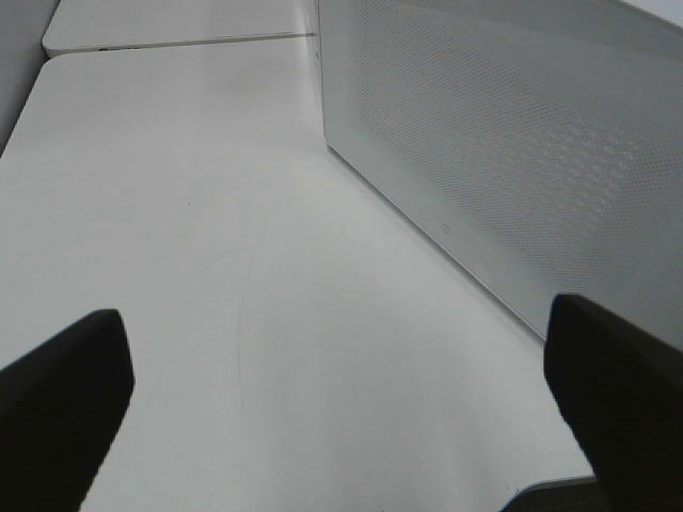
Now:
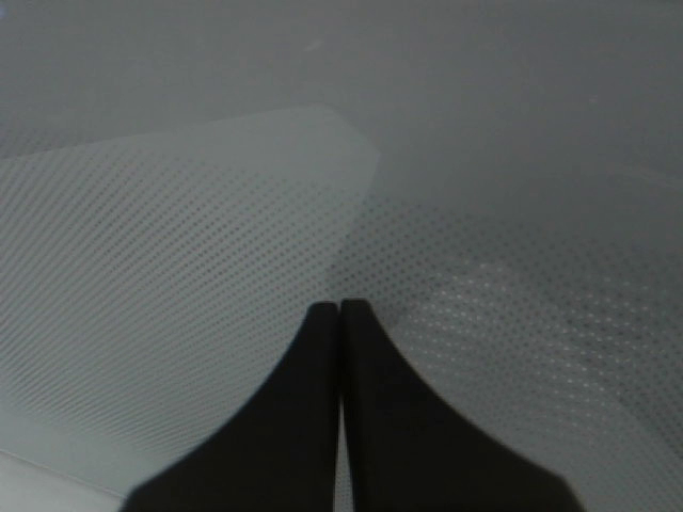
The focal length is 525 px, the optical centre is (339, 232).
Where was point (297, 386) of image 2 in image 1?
on the gripper
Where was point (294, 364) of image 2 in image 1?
on the gripper
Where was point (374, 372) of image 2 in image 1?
on the gripper
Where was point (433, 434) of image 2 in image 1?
on the gripper
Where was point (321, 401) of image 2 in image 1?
on the gripper
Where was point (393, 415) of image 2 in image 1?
on the gripper
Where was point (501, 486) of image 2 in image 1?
on the gripper
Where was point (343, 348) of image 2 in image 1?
on the gripper
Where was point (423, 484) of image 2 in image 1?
on the gripper
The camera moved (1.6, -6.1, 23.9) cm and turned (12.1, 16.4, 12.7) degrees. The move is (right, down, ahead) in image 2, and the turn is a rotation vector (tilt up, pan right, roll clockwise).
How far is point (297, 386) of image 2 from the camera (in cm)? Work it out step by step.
Match in image 1: it moves with the camera, so can't triangulate
Depth by eye ≈ 8.3 cm
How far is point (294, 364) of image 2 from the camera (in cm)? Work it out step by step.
Match in image 1: it moves with the camera, so can't triangulate
Depth by eye ≈ 9.0 cm
